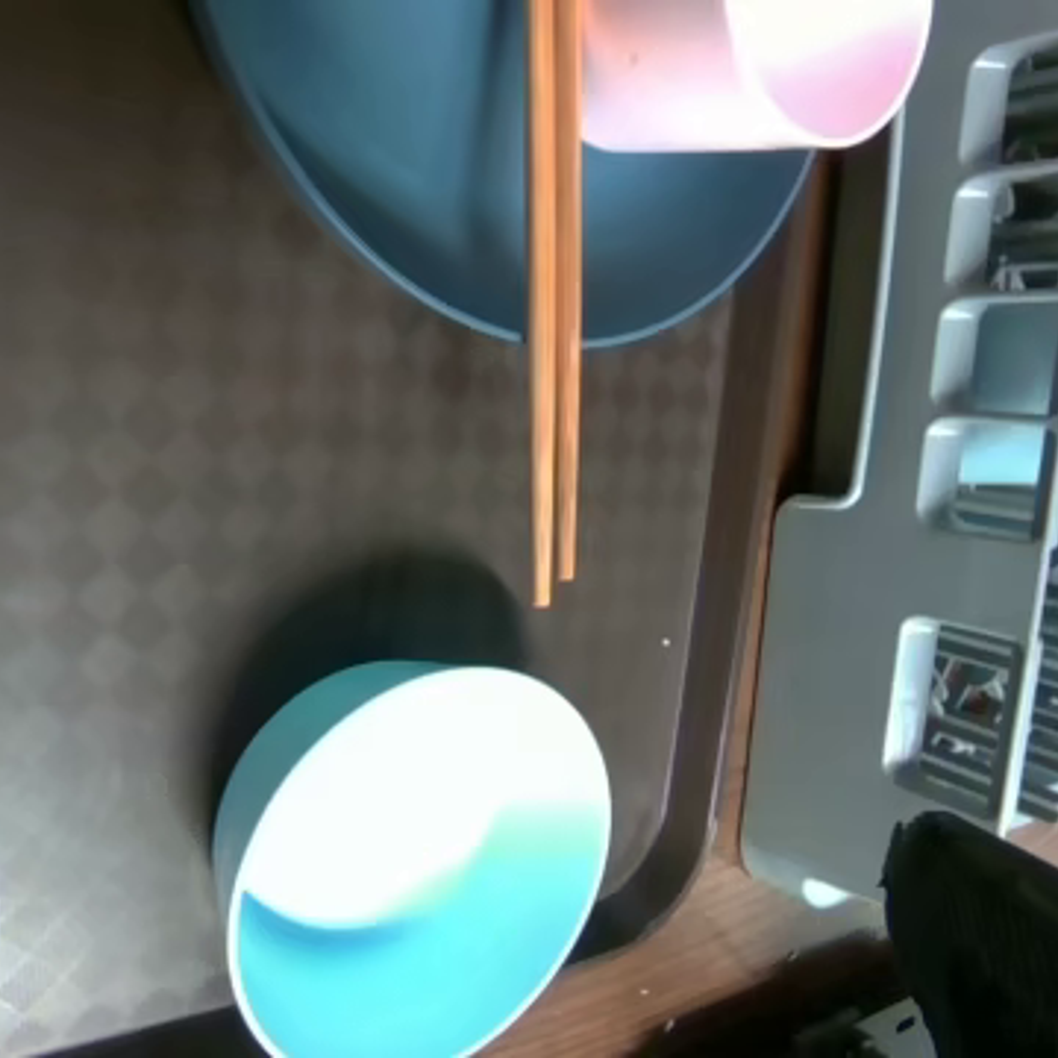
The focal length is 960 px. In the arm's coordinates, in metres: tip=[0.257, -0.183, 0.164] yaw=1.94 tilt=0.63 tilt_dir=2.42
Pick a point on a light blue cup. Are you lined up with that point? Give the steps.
Light blue cup: at (412, 821)
Spot straight below the gripper: (52, 560)
Error right in the picture ≈ 0.103 m
Error up in the picture ≈ -0.096 m
Picture right, in the arm's axes = (cos(yaw), sin(yaw)) = (cos(1.94), sin(1.94)) = (-0.361, 0.933)
Picture up, in the arm's axes = (-sin(yaw), cos(yaw)) = (-0.933, -0.361)
Move = error right * picture right + error up * picture up = 0.103 * (-0.361, 0.933) + (-0.096) * (-0.933, -0.361) = (0.052, 0.131) m
New position = tip + move = (0.257, -0.183) + (0.052, 0.131) = (0.309, -0.052) m
Distance to move = sqrt(0.052^2 + 0.131^2) = 0.141 m
Lined up (within 0.02 m)? 0.141 >= 0.02, so no
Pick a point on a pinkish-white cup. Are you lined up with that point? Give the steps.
Pinkish-white cup: at (721, 74)
Spot straight below the gripper: (52, 560)
Error right in the picture ≈ 0.136 m
Error up in the picture ≈ 0.115 m
Picture right, in the arm's axes = (cos(yaw), sin(yaw)) = (cos(1.94), sin(1.94)) = (-0.361, 0.933)
Picture up, in the arm's axes = (-sin(yaw), cos(yaw)) = (-0.933, -0.361)
Move = error right * picture right + error up * picture up = 0.136 * (-0.361, 0.933) + 0.115 * (-0.933, -0.361) = (-0.156, 0.085) m
New position = tip + move = (0.257, -0.183) + (-0.156, 0.085) = (0.101, -0.098) m
Distance to move = sqrt((-0.156)^2 + 0.085^2) = 0.178 m
Lined up (within 0.02 m)? 0.178 >= 0.02, so no
